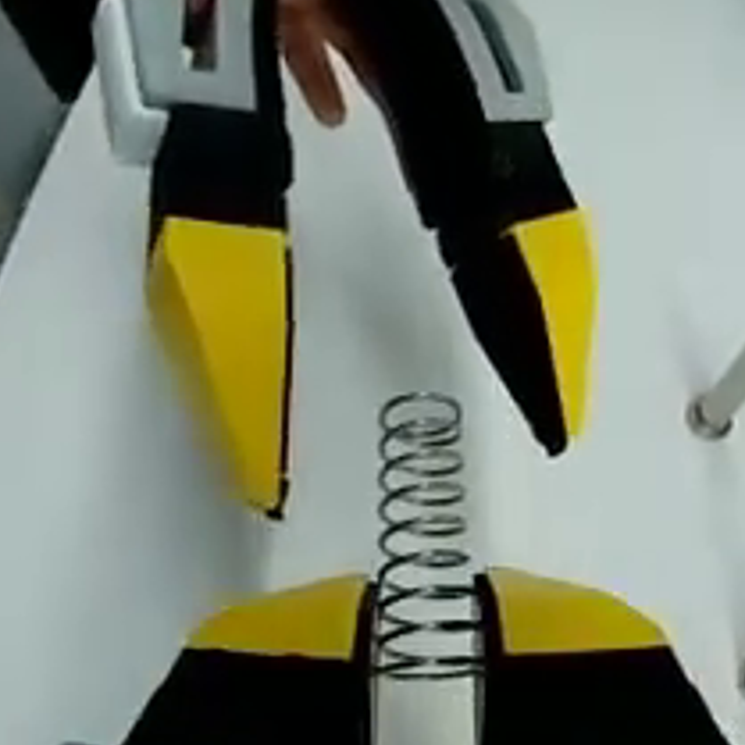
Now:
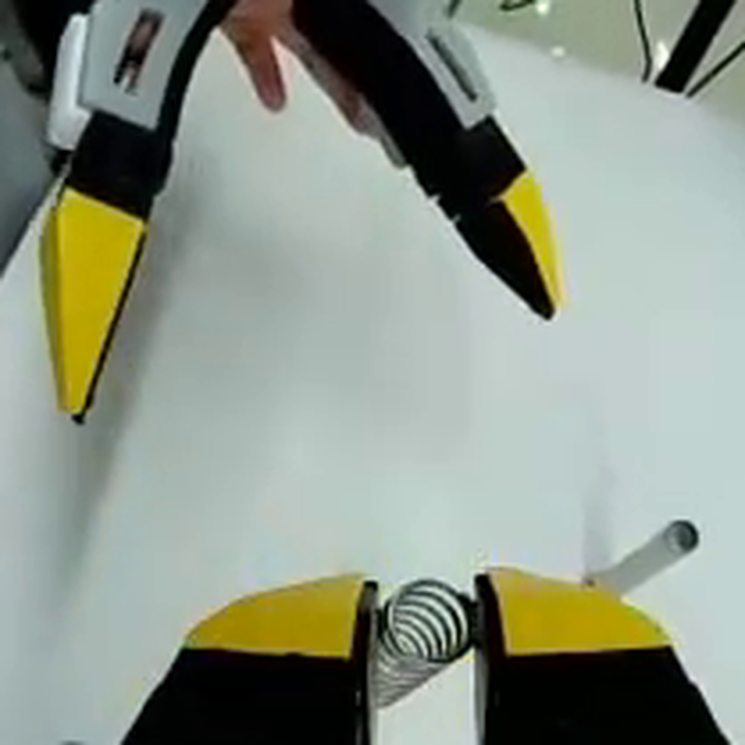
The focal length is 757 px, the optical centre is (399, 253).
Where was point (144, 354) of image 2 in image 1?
hidden
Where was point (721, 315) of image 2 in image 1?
out of view
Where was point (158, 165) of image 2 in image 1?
moved
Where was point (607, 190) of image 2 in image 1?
[629, 48]
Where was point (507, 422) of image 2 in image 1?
hidden
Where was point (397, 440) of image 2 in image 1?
hidden
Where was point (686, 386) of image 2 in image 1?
out of view
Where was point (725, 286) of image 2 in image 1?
out of view
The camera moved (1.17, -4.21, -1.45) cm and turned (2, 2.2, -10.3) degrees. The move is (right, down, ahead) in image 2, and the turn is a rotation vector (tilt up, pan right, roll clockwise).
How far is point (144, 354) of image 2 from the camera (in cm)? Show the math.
Same point in image 1: hidden, so can't triangulate
Depth ~ 26.9 cm
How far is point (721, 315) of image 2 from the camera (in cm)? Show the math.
Same point in image 1: out of view, so can't triangulate
Depth ~ 37.9 cm
